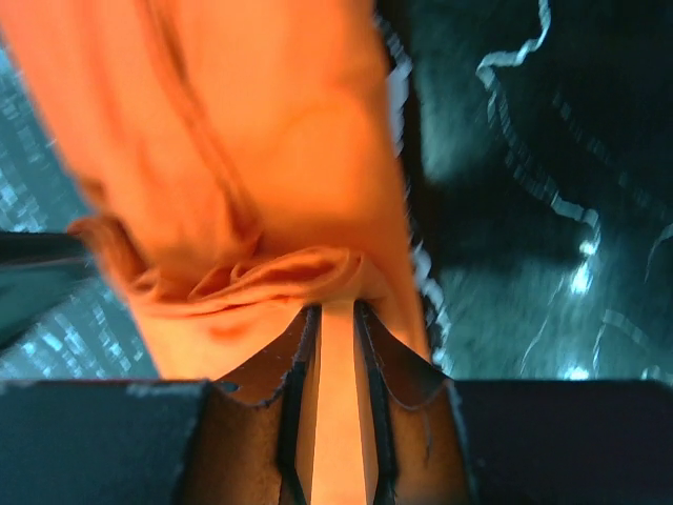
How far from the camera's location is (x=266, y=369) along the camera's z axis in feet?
0.282

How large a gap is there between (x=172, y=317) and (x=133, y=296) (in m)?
0.025

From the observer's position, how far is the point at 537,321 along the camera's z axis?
0.461ft

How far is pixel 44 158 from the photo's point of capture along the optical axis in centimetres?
24.4

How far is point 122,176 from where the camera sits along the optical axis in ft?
0.618

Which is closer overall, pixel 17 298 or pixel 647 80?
pixel 647 80

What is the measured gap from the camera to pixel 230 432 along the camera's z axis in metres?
0.041

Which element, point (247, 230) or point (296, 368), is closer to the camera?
point (296, 368)

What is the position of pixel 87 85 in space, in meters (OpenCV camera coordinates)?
(-0.111, -0.075, 0.179)

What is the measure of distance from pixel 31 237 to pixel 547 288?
227 millimetres

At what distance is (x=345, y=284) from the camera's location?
144 mm

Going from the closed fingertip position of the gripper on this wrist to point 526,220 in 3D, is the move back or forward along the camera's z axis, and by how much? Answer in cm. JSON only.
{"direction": "back", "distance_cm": 2.3}

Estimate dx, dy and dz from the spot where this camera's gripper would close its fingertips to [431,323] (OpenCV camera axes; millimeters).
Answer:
(38, 7, 15)

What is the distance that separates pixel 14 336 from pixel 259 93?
0.157 m

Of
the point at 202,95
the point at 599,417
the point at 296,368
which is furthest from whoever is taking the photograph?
the point at 202,95

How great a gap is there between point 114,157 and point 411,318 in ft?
0.494

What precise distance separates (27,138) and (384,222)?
0.762 feet

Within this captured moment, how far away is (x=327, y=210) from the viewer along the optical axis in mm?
147

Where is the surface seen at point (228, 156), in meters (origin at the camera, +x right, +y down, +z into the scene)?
(-0.043, -0.039, 0.159)

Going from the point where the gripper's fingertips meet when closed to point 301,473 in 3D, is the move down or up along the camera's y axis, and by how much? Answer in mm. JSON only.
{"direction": "down", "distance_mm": 20}

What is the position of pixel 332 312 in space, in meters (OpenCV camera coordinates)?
(-0.003, 0.021, 0.154)

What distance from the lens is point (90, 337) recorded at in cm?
35.3

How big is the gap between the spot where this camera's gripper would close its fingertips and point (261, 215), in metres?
0.049

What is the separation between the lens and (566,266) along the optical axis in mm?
127

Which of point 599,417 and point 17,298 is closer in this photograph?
point 599,417

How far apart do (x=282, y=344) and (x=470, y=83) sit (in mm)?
87

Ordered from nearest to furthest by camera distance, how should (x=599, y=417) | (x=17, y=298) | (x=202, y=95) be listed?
1. (x=599, y=417)
2. (x=202, y=95)
3. (x=17, y=298)
